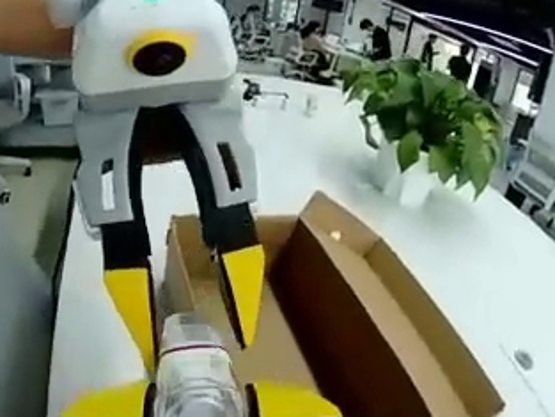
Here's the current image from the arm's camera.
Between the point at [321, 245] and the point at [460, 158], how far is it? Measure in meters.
0.438 m.
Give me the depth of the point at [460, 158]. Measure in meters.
0.668 m.
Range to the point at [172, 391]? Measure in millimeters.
99 mm.
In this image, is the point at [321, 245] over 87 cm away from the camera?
No.
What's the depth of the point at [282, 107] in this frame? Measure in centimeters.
126.8 cm.
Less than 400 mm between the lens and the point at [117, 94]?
Yes.
